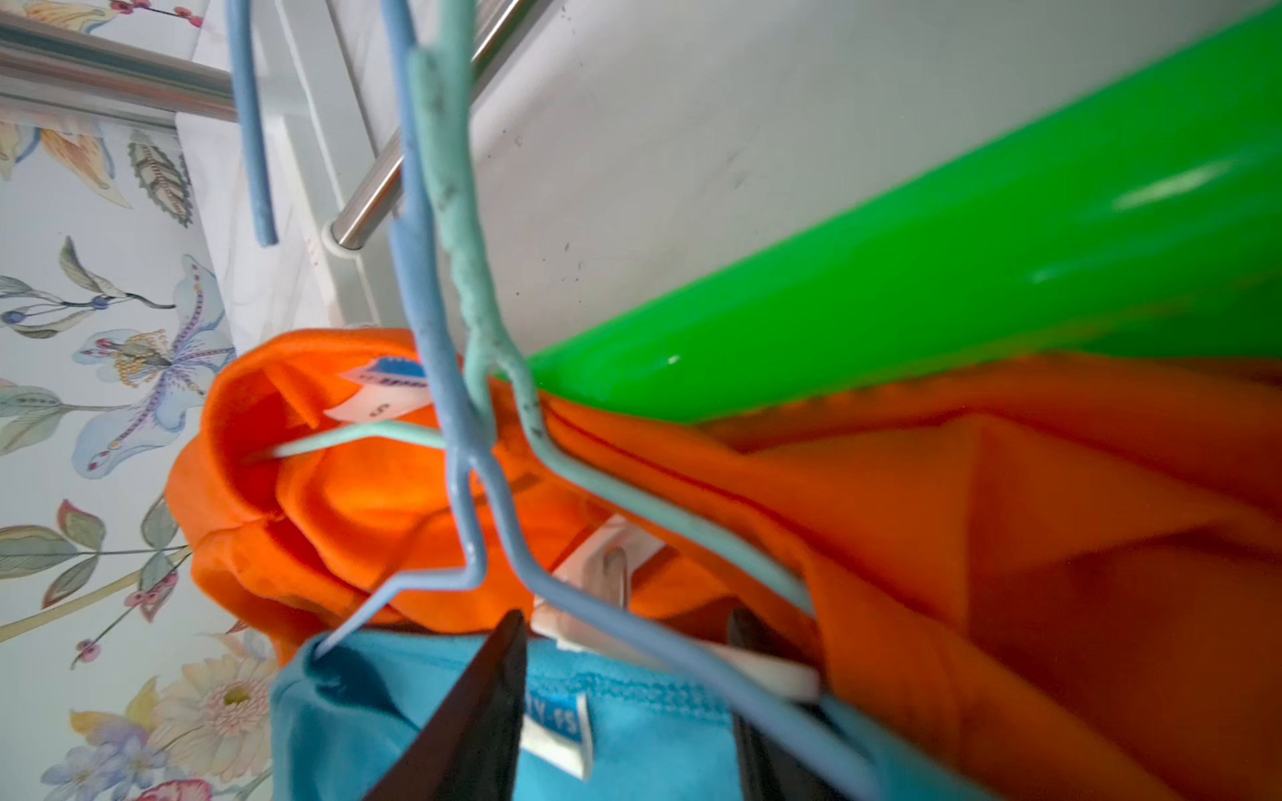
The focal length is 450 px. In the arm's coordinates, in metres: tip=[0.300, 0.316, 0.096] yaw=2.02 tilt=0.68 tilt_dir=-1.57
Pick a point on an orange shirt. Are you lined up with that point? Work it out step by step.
Orange shirt: pixel (1079, 502)
Going straight down, the gripper lands at: (760, 505)
Offset right in the image ≈ 0.067 m
Offset up in the image ≈ 0.039 m
Image right, in the arm's axes = (cos(yaw), sin(yaw)) = (cos(2.02), sin(2.02)) = (-0.434, 0.901)
Image up, in the arm's axes = (-sin(yaw), cos(yaw)) = (-0.901, -0.434)
Move = offset right × image right + offset up × image up = 0.067 × (-0.434, 0.901) + 0.039 × (-0.901, -0.434) = (-0.064, 0.043) m
Target = tip + move = (0.300, 0.316) + (-0.064, 0.043) = (0.236, 0.359) m
Length of the move = √((-0.064)² + 0.043²) = 0.077 m
Lined up (within 0.02 m)? 0.077 ≥ 0.02, so no
